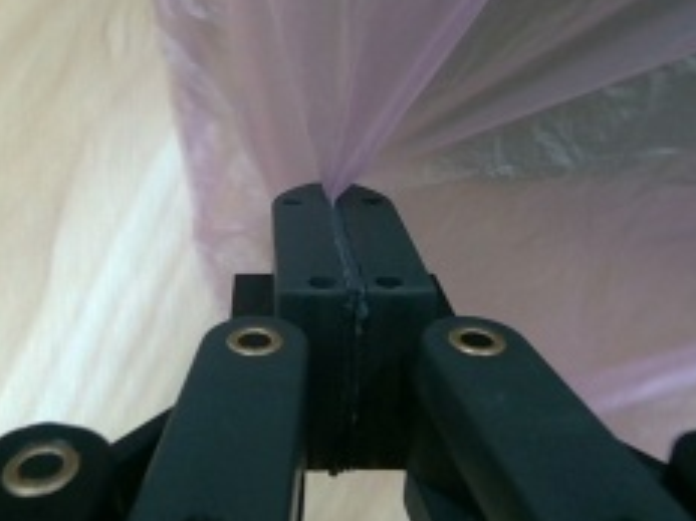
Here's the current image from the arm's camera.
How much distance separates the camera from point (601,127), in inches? 7.7 inches.
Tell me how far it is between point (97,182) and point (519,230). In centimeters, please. 11.9 centimeters
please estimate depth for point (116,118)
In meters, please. I'd estimate 0.193 meters.
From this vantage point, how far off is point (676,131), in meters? Close to 0.198 meters.
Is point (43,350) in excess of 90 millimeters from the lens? yes
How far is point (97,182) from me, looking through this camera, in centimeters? Looks like 18.3 centimeters.
